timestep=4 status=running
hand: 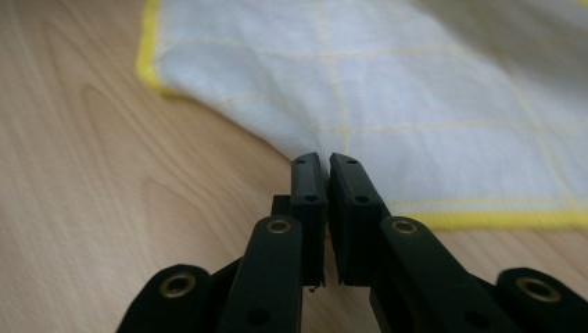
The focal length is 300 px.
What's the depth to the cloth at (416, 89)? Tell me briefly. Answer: That's 13.6 centimeters.
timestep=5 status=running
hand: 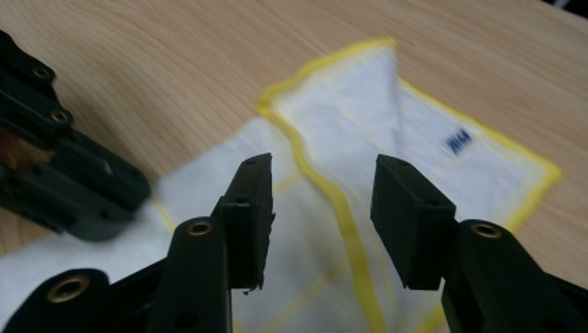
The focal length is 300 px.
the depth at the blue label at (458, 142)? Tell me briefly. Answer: About 19.1 centimeters from the camera.
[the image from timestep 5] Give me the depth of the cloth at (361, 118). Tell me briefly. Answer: 18.2 centimeters from the camera.
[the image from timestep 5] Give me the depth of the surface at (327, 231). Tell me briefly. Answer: 15.0 centimeters from the camera.
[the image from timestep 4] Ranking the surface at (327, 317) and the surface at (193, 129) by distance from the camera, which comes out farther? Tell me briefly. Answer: It would be the surface at (193, 129).
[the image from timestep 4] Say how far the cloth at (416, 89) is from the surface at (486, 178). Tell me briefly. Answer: Best guess: 4.8 centimeters.
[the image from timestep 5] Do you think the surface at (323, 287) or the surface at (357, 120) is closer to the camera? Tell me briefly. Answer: Should be the surface at (323, 287).
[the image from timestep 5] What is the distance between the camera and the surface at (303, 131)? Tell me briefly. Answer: The camera is 17.6 centimeters from the surface at (303, 131).
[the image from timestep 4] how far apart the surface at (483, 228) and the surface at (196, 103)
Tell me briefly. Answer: Estimated: 12.0 centimeters.
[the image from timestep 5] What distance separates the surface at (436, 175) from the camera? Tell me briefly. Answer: Roughly 17.4 centimeters.
